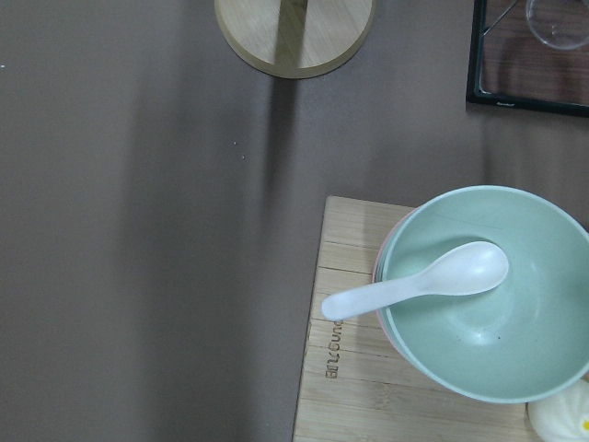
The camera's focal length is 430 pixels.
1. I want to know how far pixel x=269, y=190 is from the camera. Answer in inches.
Around 15 in.
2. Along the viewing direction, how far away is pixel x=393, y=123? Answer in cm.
Somewhere near 40 cm.
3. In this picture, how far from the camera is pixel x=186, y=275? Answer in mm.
It's 378 mm away.
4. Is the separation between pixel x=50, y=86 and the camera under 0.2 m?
no
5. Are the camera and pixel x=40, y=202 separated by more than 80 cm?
no
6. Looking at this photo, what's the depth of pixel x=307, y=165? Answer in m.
Pixel x=307, y=165 sits about 0.39 m away.
